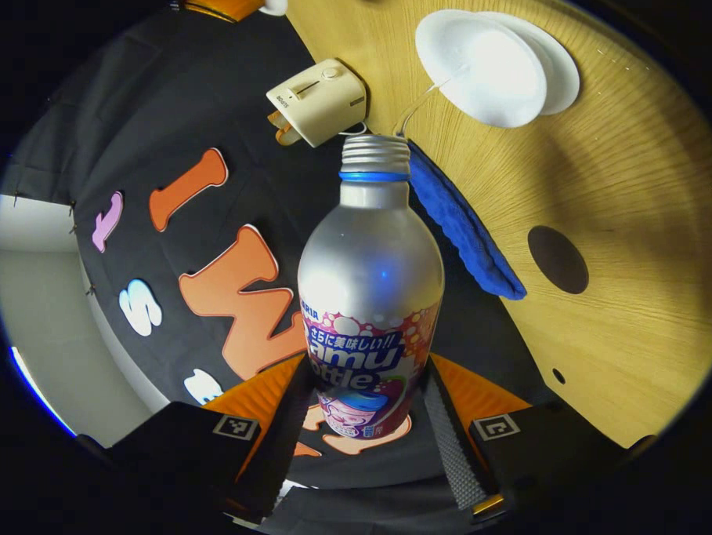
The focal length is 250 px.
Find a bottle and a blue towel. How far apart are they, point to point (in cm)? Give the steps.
Bottle: at (372, 263), depth ≈ 8.1 cm
Blue towel: at (445, 204), depth ≈ 38.9 cm
Offset in the image plane ≈ 16.9 cm
Depth offset = 38.9 - 8.1 = 30.8 cm
Straight-line distance = √(offset in the image plane² + depth offset²) = √(16.9² + 30.8²) = 35.1 cm
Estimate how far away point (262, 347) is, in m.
0.536
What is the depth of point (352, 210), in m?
0.088
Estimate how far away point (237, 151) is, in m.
0.528
